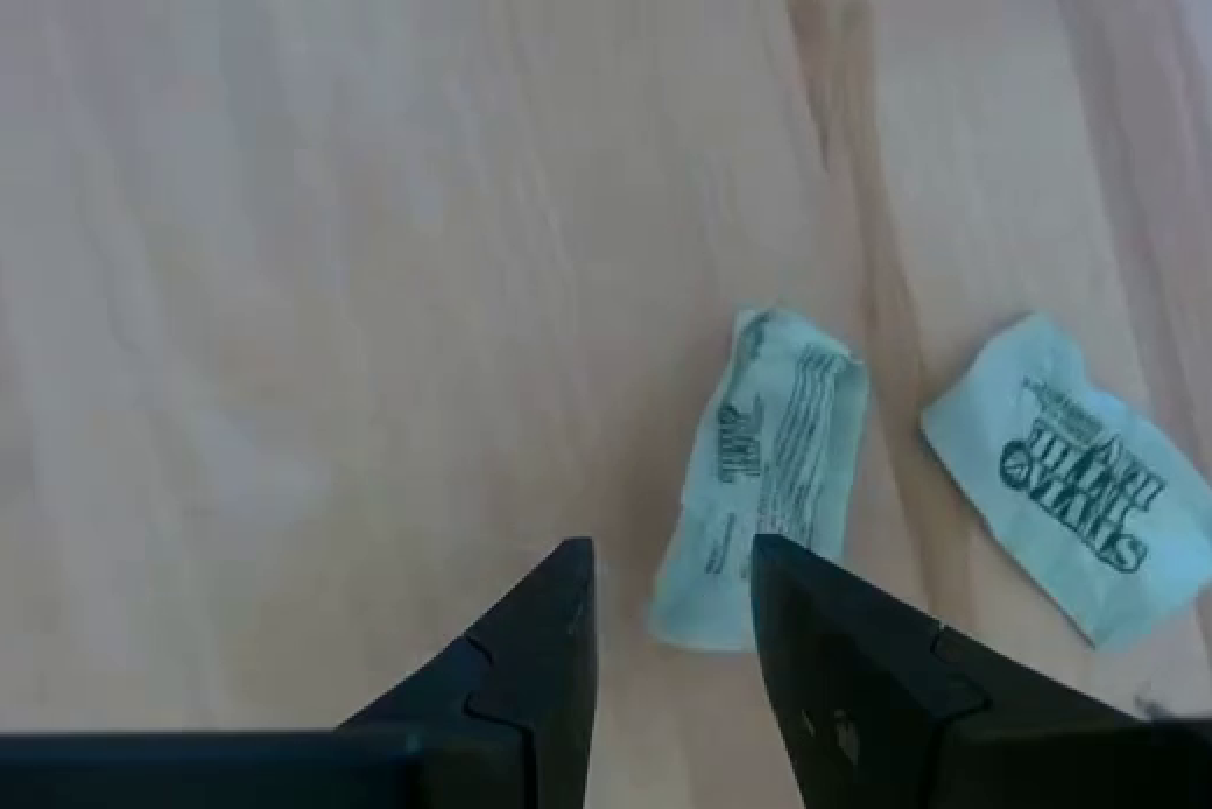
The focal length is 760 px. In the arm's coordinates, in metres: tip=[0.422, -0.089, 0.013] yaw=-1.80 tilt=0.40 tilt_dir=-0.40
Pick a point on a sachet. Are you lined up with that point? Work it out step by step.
Sachet: at (763, 467)
Where the gripper would land: (656, 550)
Error right in the image ≈ 0.017 m
Error up in the image ≈ 0.013 m
Image right, in the arm's axes = (cos(yaw), sin(yaw)) = (cos(-1.80), sin(-1.80)) = (-0.227, -0.974)
Image up, in the arm's axes = (-sin(yaw), cos(yaw)) = (0.974, -0.227)
Move = error right · image right + error up · image up = 0.017 · (-0.227, -0.974) + 0.013 · (0.974, -0.227) = (0.009, -0.020) m
New position = tip + move = (0.422, -0.089) + (0.009, -0.020) = (0.431, -0.109) m
Distance to move = √(0.009² + (-0.020)²) = 0.022 m
Lined up (within 0.02 m)? 0.022 ≥ 0.02, so no
